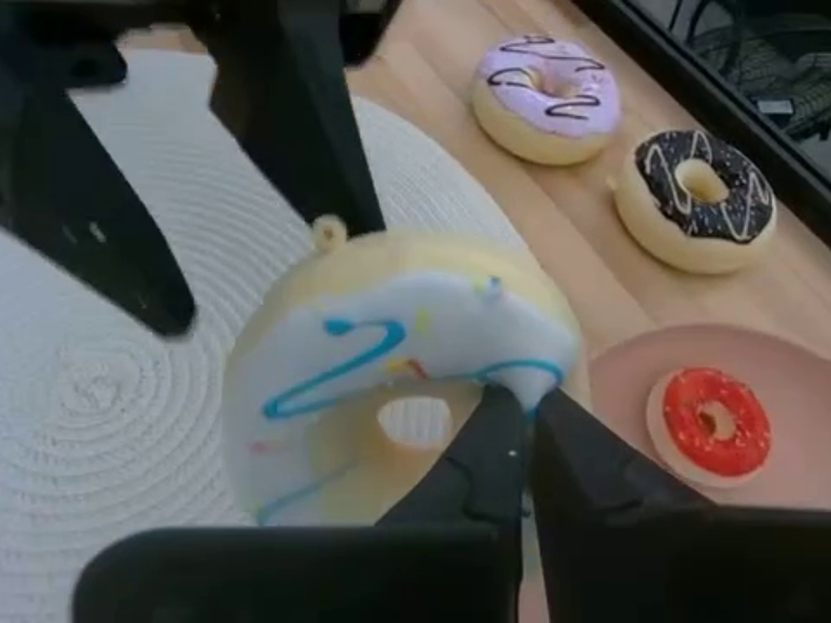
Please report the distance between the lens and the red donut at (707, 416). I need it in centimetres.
22.2cm
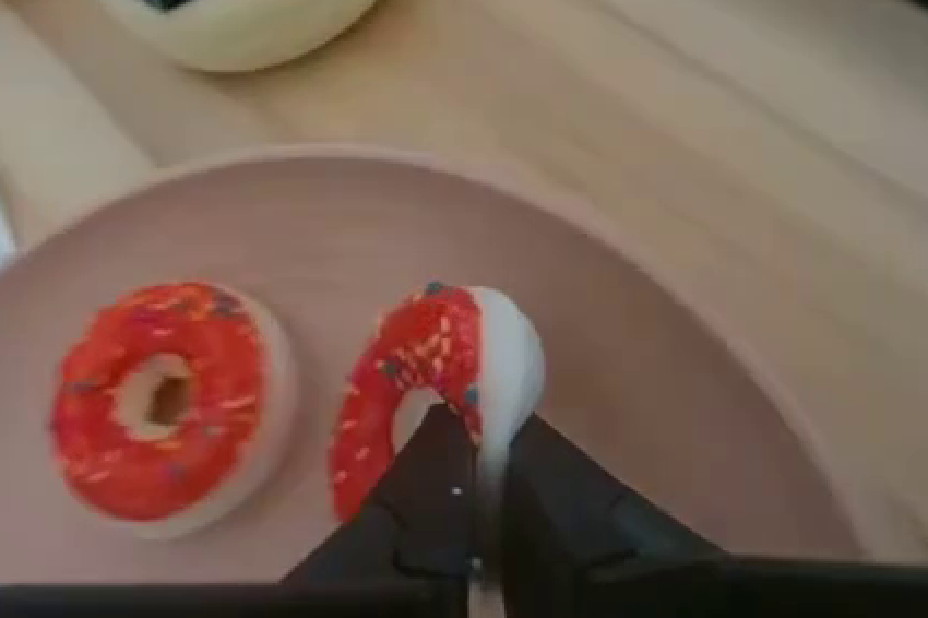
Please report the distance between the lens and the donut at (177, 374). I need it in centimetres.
13.6cm
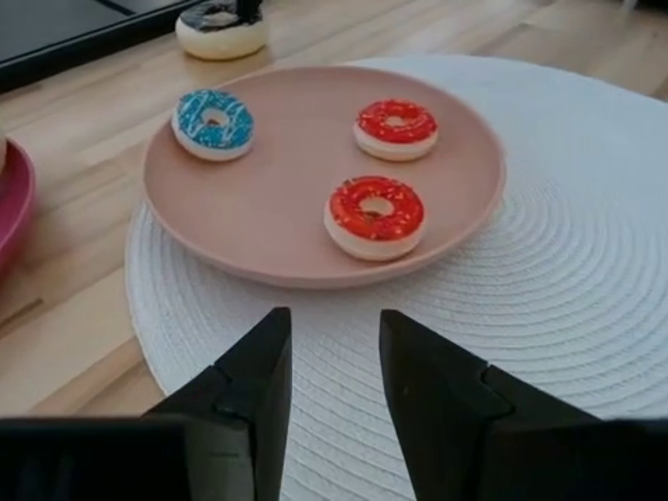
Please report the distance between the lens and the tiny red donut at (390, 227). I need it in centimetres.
21.1cm
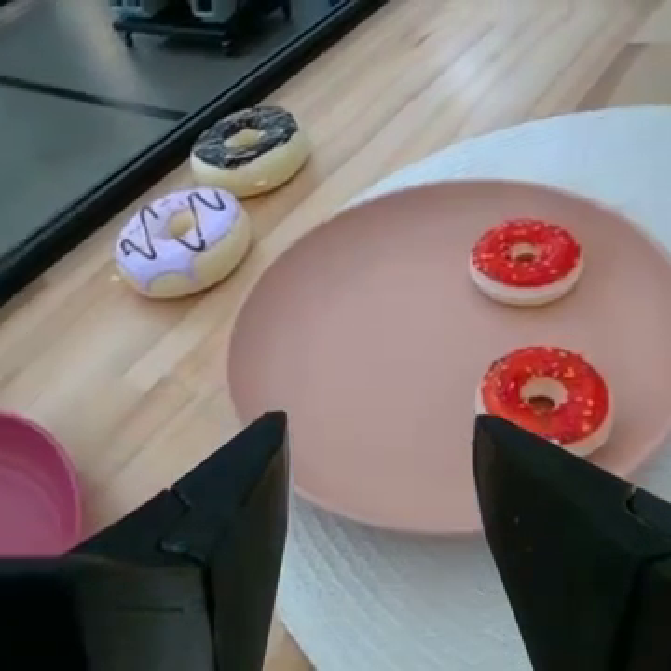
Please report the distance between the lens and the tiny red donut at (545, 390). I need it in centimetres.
22.6cm
